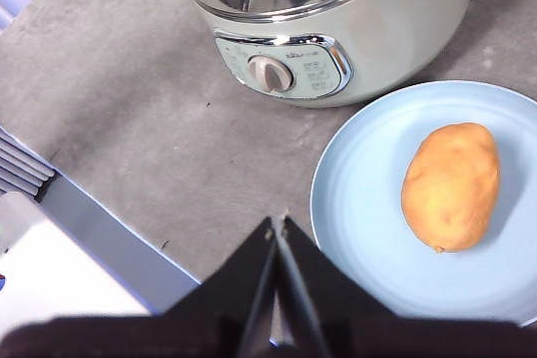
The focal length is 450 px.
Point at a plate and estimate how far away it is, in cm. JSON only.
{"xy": [370, 204], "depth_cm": 37.0}
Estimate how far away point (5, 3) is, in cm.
130.8
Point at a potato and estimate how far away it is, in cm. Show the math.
Pixel: (450, 186)
Edges: (450, 124), (450, 252)
Size in pixels = 252 − 124 = 128 px
Physical size ≈ 8.8 cm
Depth = focal length × physical size / size in pixels = 450 × 8.8 / 128 = 30.9 cm
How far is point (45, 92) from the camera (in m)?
0.62
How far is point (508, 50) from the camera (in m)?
0.40
